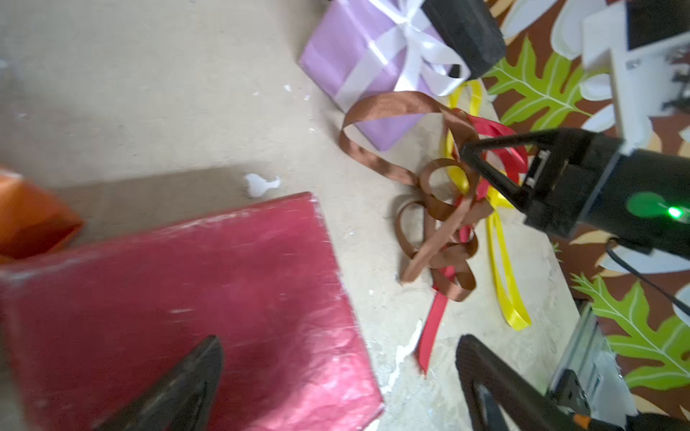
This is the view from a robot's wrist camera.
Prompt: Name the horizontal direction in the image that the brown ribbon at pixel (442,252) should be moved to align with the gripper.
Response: left

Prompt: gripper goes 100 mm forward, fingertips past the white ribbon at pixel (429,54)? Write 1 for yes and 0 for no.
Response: 0

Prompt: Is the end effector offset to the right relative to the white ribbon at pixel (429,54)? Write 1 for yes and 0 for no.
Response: 0

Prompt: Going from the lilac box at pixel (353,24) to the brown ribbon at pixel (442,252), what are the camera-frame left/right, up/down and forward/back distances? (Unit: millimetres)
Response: right: 114; down: 205; forward: 84

